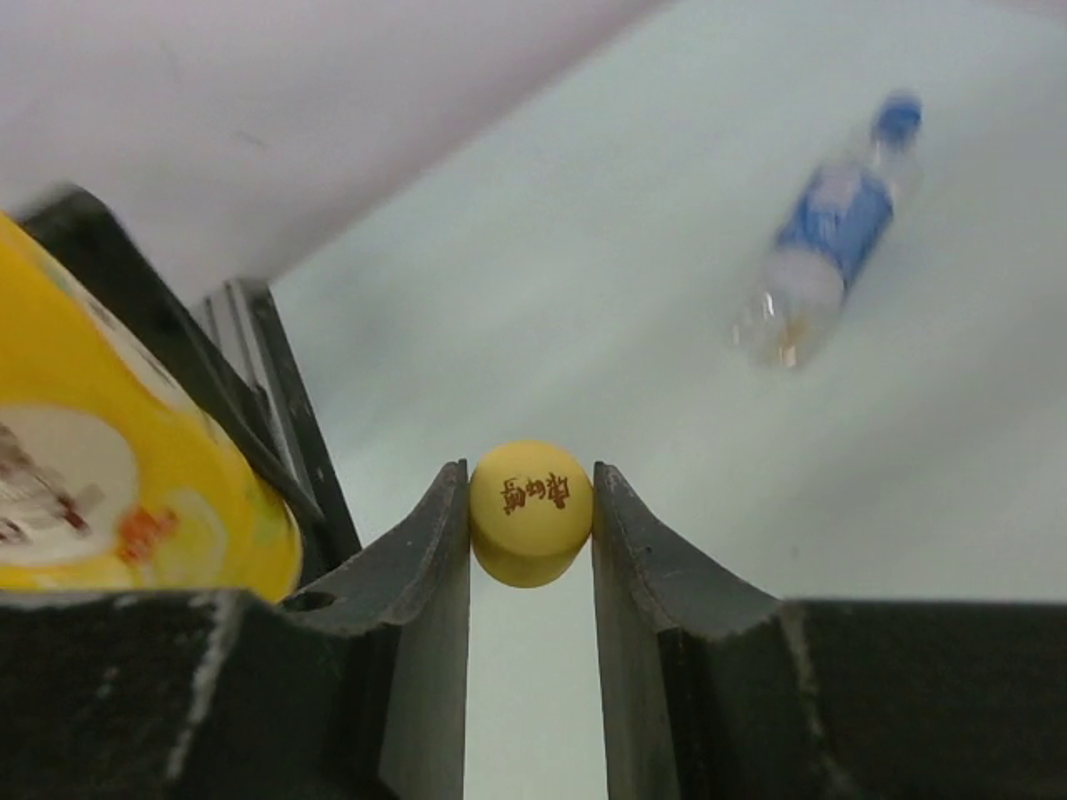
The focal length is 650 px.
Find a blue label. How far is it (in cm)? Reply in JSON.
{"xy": [842, 212], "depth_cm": 42.4}
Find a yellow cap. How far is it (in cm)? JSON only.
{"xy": [530, 492], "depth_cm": 12.9}
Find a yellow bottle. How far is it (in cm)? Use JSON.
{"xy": [127, 492], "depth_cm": 14.9}
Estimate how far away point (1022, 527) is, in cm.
34.0
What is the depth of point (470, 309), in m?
0.593
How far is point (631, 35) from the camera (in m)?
0.727
